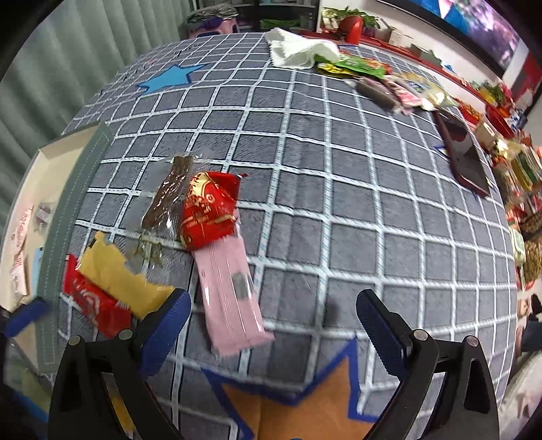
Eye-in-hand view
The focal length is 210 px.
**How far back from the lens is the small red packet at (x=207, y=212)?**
Roughly 11.9 cm

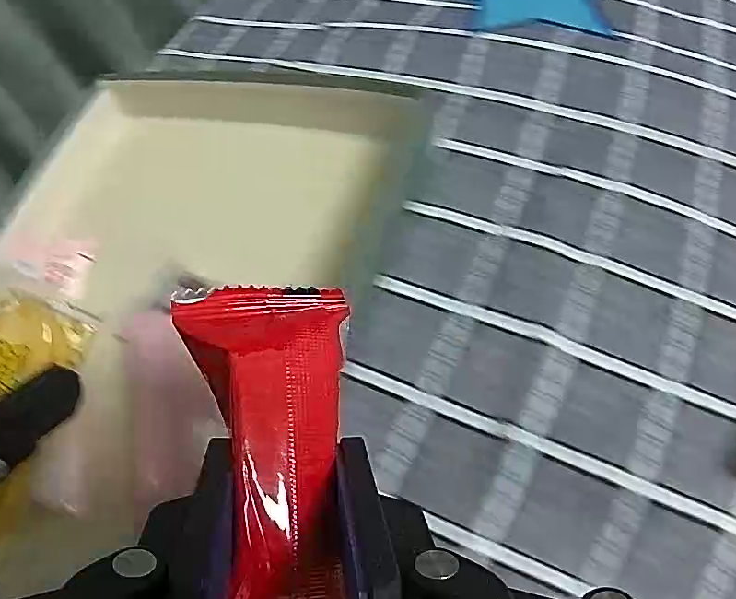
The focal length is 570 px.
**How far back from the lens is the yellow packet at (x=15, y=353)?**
Roughly 15.3 cm

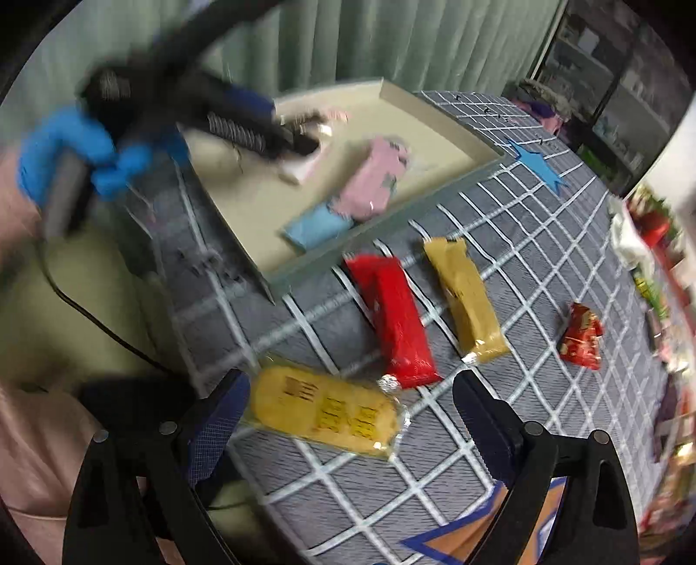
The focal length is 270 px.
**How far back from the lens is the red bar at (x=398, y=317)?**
Roughly 15.0 cm

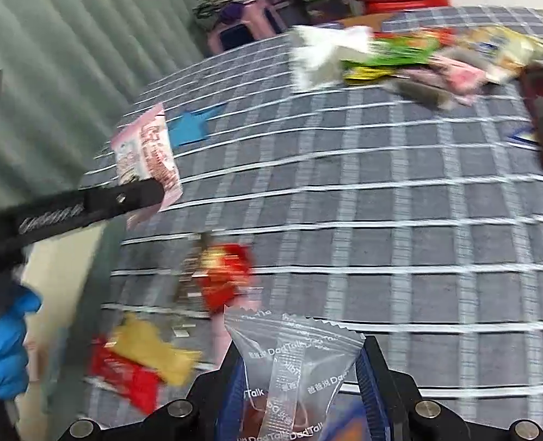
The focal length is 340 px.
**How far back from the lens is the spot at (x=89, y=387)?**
Roughly 25.4 cm

